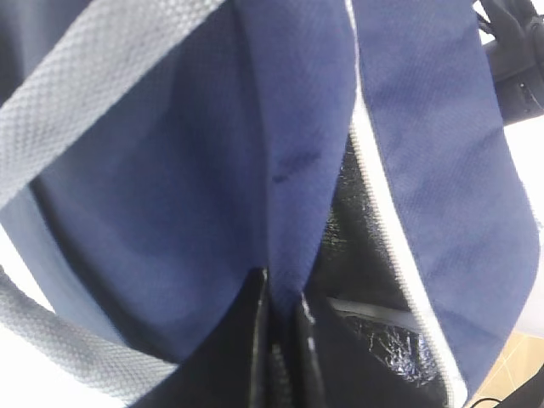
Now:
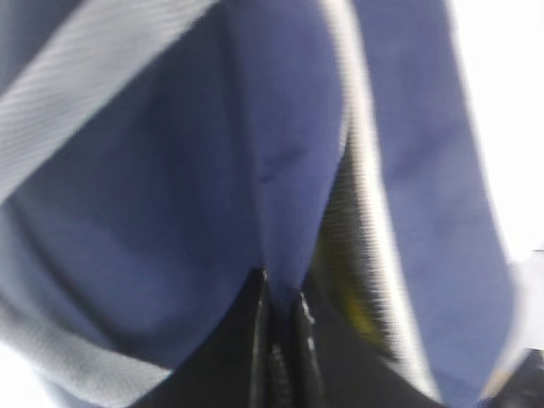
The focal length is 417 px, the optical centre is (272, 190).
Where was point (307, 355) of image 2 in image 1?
on the gripper
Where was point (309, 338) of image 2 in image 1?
on the gripper
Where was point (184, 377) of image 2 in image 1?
on the gripper
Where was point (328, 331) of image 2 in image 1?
on the gripper
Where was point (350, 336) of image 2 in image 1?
on the gripper
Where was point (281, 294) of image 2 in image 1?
on the gripper
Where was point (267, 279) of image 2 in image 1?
on the gripper
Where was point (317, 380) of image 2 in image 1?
on the gripper
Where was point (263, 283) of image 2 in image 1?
on the gripper
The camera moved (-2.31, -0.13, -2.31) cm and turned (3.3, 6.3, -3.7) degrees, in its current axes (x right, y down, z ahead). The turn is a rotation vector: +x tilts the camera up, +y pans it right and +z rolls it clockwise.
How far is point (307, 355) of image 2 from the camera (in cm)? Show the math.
Same point in image 1: it moves with the camera, so can't triangulate
Depth: about 7.7 cm
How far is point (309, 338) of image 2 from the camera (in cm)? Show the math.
Same point in image 1: it moves with the camera, so can't triangulate
Depth: about 8.2 cm
